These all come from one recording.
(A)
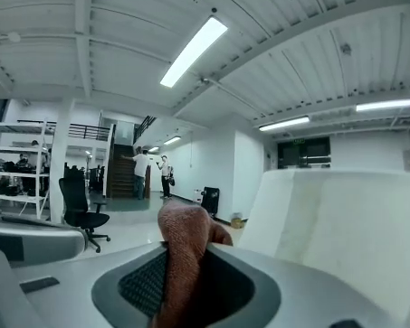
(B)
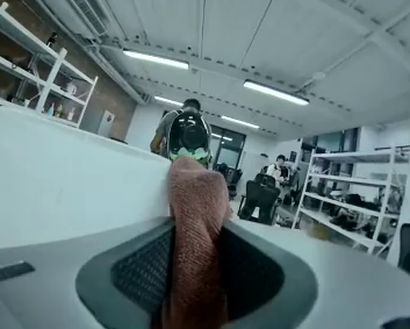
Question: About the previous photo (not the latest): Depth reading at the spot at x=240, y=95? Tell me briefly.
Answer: About 2.67m.

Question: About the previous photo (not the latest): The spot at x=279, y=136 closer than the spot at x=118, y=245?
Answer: no

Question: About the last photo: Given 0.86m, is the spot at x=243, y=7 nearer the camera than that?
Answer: no

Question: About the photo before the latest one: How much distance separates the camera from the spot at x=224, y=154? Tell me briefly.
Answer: Depth: 3.45m.

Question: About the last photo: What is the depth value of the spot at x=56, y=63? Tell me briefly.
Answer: Looks like 1.75m.

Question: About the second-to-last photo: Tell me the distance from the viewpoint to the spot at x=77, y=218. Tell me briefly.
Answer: Looks like 1.25m.

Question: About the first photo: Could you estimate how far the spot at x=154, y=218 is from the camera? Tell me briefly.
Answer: About 2.92m from the camera.

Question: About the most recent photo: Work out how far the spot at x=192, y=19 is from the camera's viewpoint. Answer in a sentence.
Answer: The camera is 1.90m from the spot at x=192, y=19.

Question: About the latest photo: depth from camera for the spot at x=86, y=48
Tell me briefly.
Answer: Roughly 2.78m from the viewpoint.

